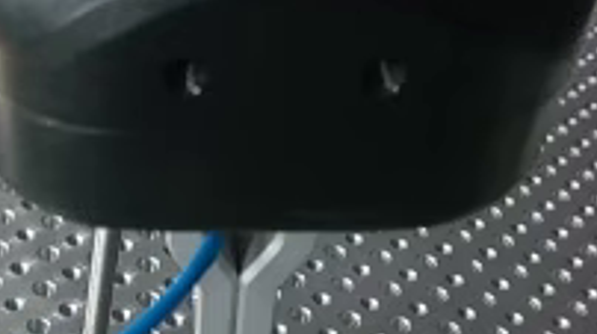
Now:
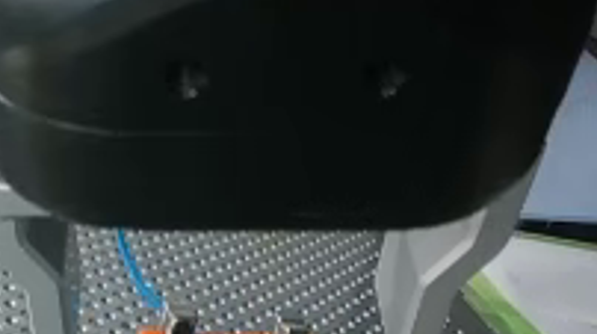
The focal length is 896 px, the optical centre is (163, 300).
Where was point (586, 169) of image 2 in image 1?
out of view
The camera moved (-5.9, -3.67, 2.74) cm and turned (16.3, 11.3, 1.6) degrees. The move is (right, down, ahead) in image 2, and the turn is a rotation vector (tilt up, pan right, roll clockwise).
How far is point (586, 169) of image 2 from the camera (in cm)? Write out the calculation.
Match in image 1: out of view, so can't triangulate
Estimated depth ≈ 104.7 cm
